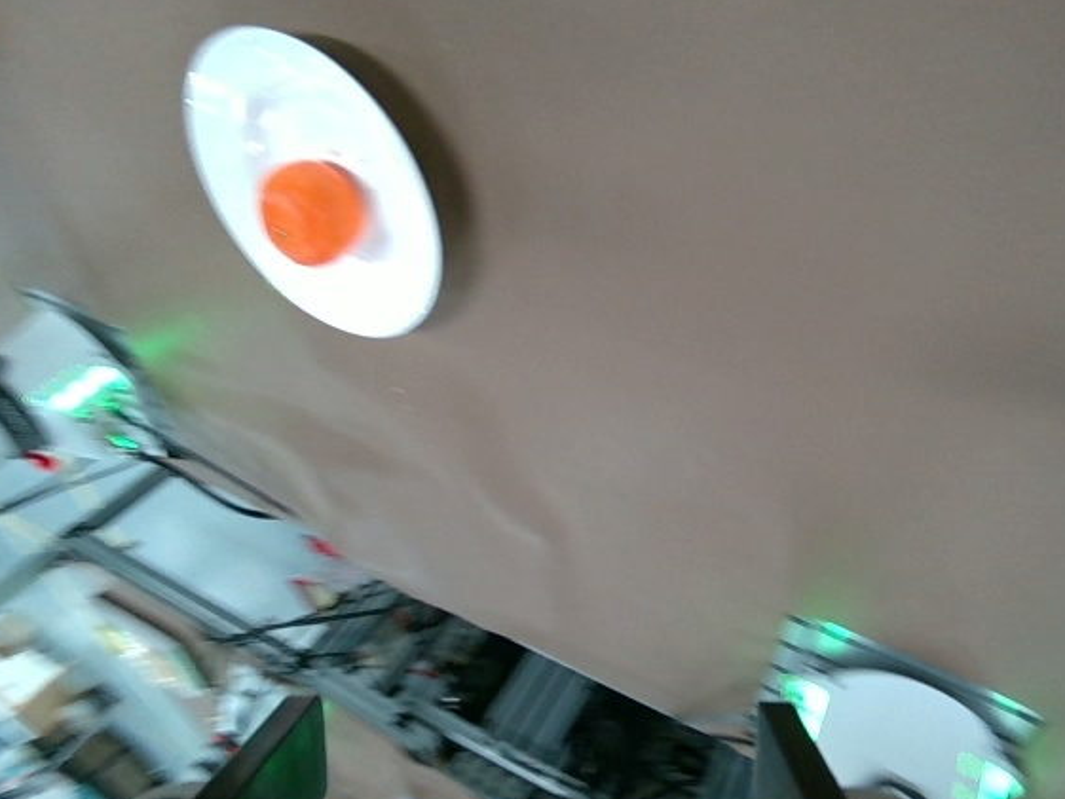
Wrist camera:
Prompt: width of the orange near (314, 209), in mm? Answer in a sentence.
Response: A grasp on the orange near (314, 209) requires a jaw opening of about 71 millimetres.

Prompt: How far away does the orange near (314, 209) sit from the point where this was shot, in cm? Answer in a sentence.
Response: From the viewpoint of this photo, the orange near (314, 209) is 50.8 centimetres away.

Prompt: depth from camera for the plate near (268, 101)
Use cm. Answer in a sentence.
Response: The plate near (268, 101) has a depth from the camera of 51.2 centimetres.

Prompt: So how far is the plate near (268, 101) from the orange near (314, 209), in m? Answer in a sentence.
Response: The estimated distance from the orange near (314, 209) to the plate near (268, 101) is 0.085 metres.

